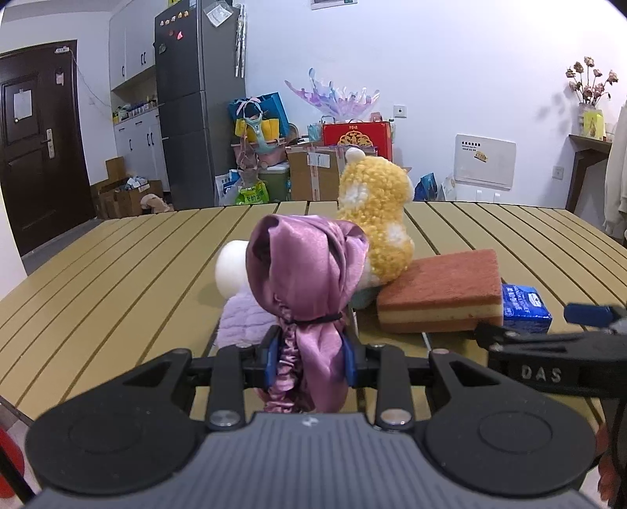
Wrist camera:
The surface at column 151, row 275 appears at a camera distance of 0.35 metres.
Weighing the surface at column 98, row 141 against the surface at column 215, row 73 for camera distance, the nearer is the surface at column 215, row 73.
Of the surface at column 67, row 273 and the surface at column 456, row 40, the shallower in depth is the surface at column 67, row 273.
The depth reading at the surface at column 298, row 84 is 1.97 metres.
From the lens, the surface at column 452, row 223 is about 0.45 metres away.
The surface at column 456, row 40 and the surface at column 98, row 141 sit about 3.61 metres from each other.
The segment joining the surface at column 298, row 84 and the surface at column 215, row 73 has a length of 0.65 metres.
